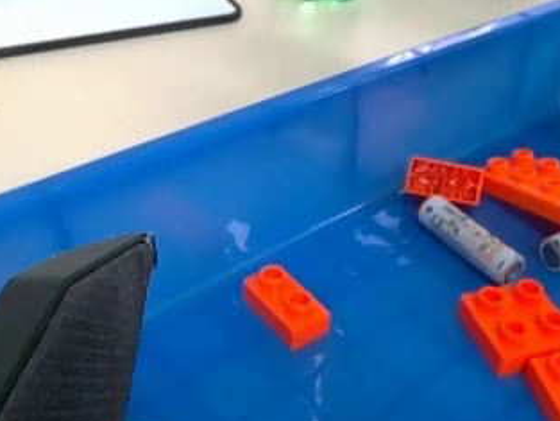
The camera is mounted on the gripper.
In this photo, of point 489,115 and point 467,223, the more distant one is point 489,115.
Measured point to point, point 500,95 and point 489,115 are 1.1 cm apart.
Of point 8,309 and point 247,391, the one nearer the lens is point 8,309.
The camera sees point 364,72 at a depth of 26.4 cm.
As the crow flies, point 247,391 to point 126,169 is 7.6 cm.
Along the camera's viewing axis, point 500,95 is 32.7 cm out.
